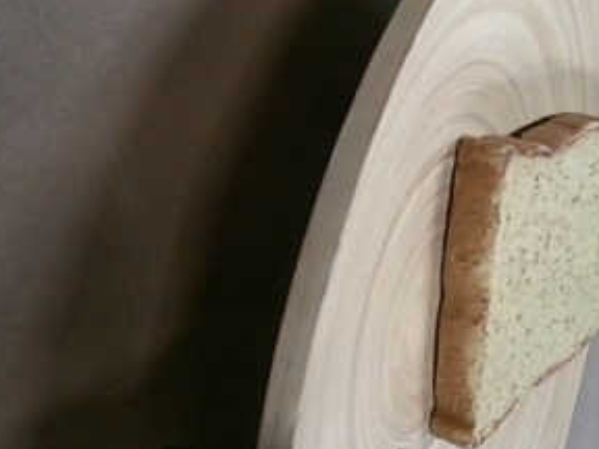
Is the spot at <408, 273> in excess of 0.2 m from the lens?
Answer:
yes
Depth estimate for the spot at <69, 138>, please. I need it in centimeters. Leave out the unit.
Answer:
14.2
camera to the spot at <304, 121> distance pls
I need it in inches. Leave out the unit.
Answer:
8.2
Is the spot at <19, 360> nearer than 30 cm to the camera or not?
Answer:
yes
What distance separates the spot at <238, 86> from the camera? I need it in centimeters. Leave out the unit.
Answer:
18.1
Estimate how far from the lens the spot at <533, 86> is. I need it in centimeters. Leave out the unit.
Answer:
30.2
